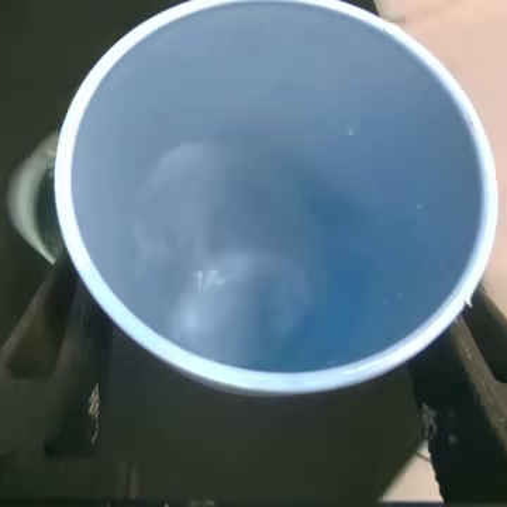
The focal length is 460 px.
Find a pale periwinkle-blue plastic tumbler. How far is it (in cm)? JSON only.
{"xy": [276, 188], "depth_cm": 13.4}
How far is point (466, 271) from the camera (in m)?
0.076
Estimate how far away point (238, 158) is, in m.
0.129
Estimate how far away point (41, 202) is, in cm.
19.8
